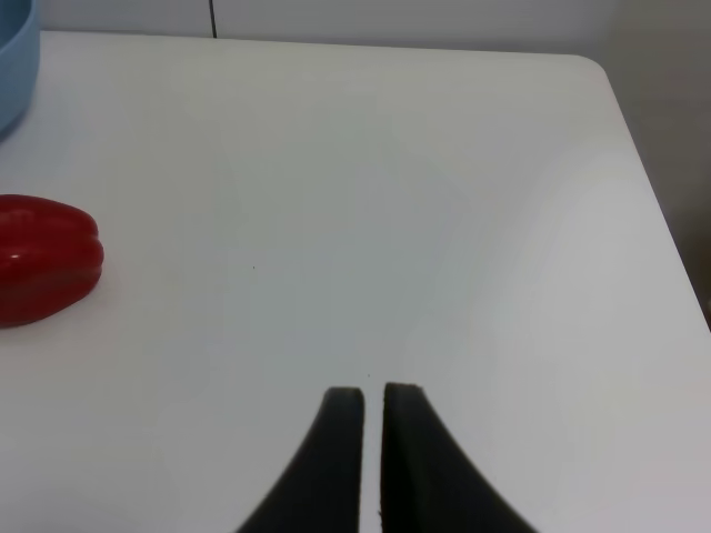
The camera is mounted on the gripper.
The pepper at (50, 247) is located 0.33 meters from the end effector's fingertips.
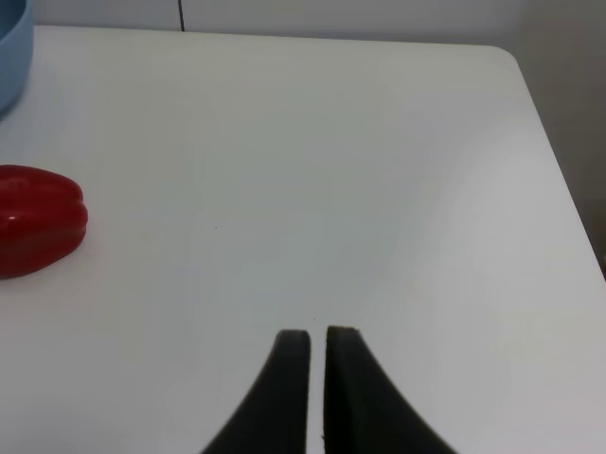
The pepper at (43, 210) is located 0.33 meters from the end effector's fingertips.
